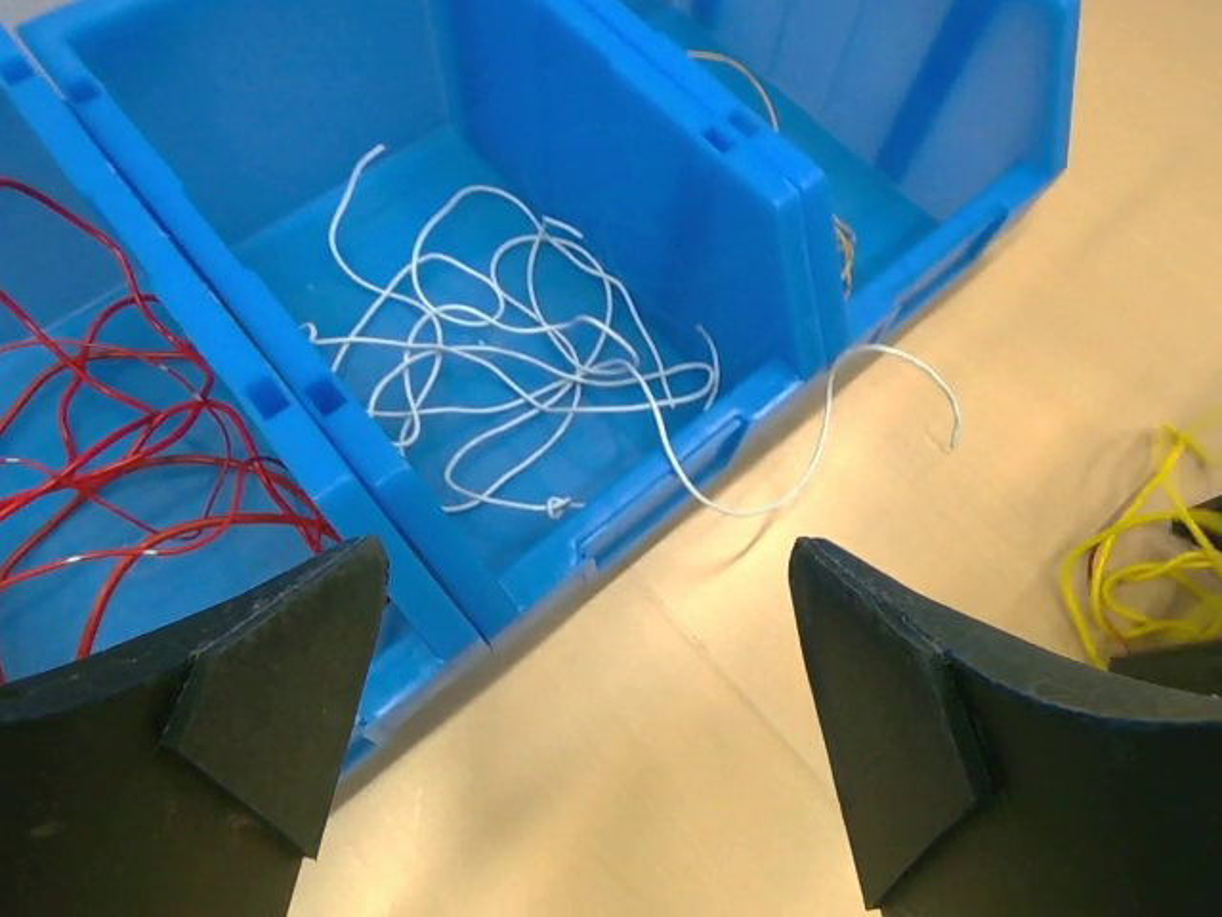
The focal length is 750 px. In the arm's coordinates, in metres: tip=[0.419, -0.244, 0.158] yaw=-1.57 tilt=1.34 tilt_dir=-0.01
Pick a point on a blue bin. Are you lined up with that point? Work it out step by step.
Blue bin: pixel (235, 109)
Spot straight below the gripper: (587, 679)
Offset right in the image ~ -0.138 m
Offset up in the image ~ 0.201 m
Image right, in the arm's axes = (cos(yaw), sin(yaw)) = (cos(-1.57), sin(-1.57)) = (0.001, -1.000)
Image up, in the arm's axes = (-sin(yaw), cos(yaw)) = (1.000, 0.001)
Move = offset right * image right + offset up * image up = -0.138 * (0.001, -1.000) + 0.201 * (1.000, 0.001) = (0.201, 0.138) m
New position = tip + move = (0.419, -0.244) + (0.201, 0.138) = (0.620, -0.106) m
Distance to move = sqrt(0.201**2 + 0.138**2) = 0.244 m
Lined up (within 0.02 m)? 0.244 >= 0.02, so no
